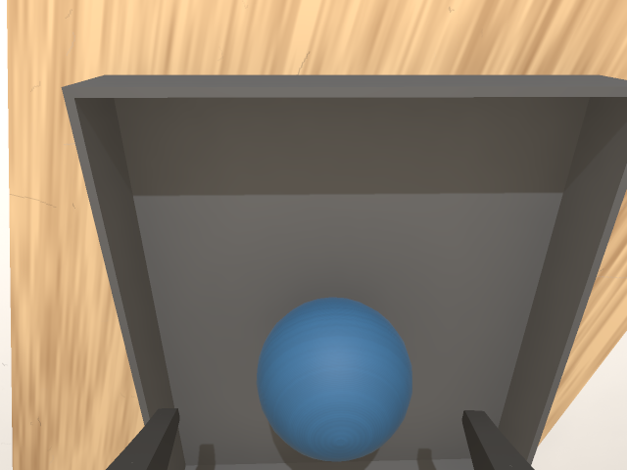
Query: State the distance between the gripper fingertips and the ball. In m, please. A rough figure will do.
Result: 0.02 m
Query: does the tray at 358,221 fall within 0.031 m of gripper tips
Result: nope
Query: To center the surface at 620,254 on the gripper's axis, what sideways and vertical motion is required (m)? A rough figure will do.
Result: 0.12 m to the right / 0.03 m up
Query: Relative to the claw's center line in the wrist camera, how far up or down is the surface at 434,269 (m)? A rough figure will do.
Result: 0.03 m up
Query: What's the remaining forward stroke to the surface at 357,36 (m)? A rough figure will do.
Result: 0.05 m
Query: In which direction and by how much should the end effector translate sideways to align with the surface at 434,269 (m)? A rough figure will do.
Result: 0.05 m to the right
